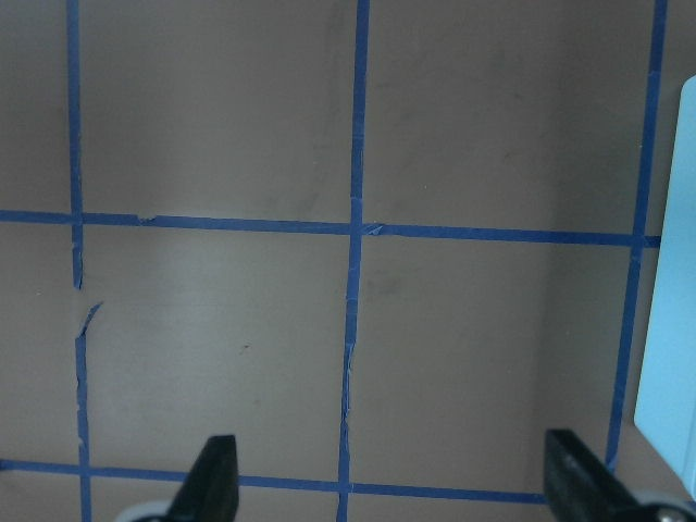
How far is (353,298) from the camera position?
44.3 cm

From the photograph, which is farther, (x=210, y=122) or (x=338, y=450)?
(x=338, y=450)

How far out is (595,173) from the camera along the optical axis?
0.418 metres

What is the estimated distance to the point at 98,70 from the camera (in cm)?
42.5

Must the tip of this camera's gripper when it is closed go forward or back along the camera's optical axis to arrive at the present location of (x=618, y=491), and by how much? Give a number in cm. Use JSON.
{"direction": "back", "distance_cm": 4.8}

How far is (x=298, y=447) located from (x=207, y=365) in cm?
11.3

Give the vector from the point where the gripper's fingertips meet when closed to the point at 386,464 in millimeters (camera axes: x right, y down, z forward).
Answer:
(19, 131, 304)

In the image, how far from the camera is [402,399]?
454 mm

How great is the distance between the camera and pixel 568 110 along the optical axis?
412 millimetres

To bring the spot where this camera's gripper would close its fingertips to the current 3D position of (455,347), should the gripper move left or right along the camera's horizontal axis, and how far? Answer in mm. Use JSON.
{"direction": "right", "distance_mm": 78}

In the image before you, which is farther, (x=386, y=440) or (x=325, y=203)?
(x=386, y=440)

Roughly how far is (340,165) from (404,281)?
0.372 feet

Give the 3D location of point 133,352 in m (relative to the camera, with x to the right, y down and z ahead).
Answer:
(-0.202, 0.087, 0.459)

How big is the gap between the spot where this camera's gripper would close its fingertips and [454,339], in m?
0.295

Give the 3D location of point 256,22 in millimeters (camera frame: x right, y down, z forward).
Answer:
(-81, -194, 414)

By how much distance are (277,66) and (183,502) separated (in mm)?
375

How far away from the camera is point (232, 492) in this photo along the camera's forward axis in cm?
13.8

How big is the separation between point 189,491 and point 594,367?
1.355 feet

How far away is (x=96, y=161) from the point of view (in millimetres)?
436

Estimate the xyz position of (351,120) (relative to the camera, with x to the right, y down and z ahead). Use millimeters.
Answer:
(-2, -115, 421)

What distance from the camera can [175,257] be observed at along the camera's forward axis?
445 mm

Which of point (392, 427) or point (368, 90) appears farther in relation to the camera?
point (392, 427)

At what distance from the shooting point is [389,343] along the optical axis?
0.447 m

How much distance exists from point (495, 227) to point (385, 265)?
99mm

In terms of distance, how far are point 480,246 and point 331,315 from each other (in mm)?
143
